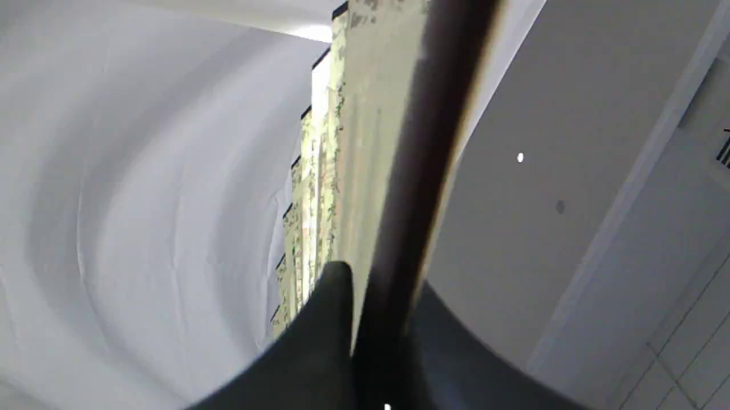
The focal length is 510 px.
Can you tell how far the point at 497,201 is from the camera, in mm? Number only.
3969
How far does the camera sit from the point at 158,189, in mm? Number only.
1465
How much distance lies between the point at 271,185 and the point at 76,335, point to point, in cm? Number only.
78.4
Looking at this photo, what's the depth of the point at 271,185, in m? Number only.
1.597
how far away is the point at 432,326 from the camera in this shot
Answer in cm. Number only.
8.6
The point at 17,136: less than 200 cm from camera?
Yep
